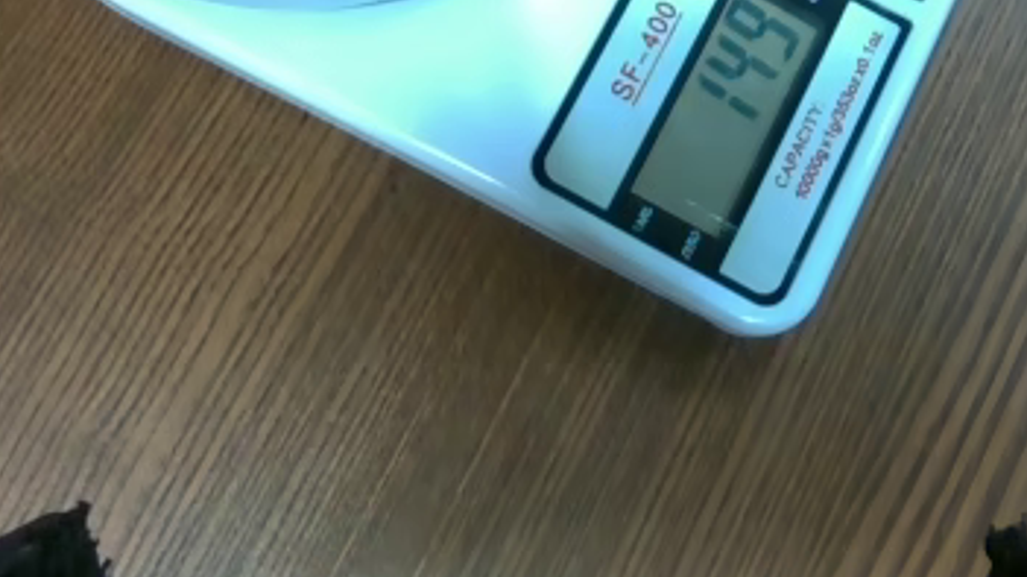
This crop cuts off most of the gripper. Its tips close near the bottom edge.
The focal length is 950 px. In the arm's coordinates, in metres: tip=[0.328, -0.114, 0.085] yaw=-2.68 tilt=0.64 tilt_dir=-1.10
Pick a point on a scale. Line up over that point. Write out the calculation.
Scale: at (507, 30)
Going straight down, the gripper lands at: (564, 493)
Offset right in the picture ≈ -0.012 m
Offset up in the picture ≈ 0.089 m
Picture right, in the arm's axes = (cos(yaw), sin(yaw)) = (cos(-2.68), sin(-2.68)) = (-0.895, -0.445)
Picture up, in the arm's axes = (-sin(yaw), cos(yaw)) = (0.445, -0.895)
Move = offset right × picture right + offset up × picture up = -0.012 × (-0.895, -0.445) + 0.089 × (0.445, -0.895) = (0.050, -0.074) m
Target = tip + move = (0.328, -0.114) + (0.050, -0.074) = (0.378, -0.188) m
Distance to move = √(0.050² + (-0.074)²) = 0.089 m
Lined up to begin with (within 0.02 m)? 0.089 ≥ 0.02, so no
